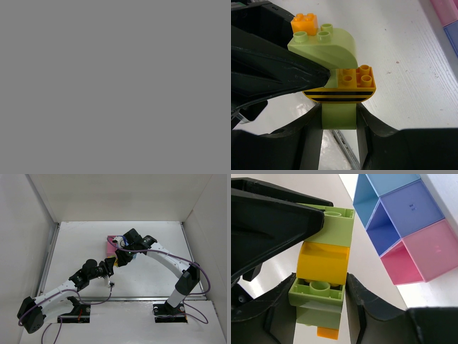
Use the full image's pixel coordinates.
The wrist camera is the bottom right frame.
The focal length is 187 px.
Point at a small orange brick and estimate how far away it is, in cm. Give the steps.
Pixel: (328, 332)
Edge pixels: (316, 331), (338, 334)
Span in the image = √((338 − 316)² + (334 − 331)²) = 22 px
True span ≈ 1.6 cm
Distance = focal length × true span ÷ span in the image = 187 × 1.6 ÷ 22 = 13.6 cm
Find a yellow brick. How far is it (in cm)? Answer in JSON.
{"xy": [323, 262], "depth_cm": 11.7}
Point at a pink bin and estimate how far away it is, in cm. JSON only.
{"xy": [434, 247], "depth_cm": 27.5}
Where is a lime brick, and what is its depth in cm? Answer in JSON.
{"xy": [317, 297], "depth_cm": 11.2}
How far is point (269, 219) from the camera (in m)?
0.12
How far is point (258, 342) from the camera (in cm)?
6.8
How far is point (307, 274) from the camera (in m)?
0.12
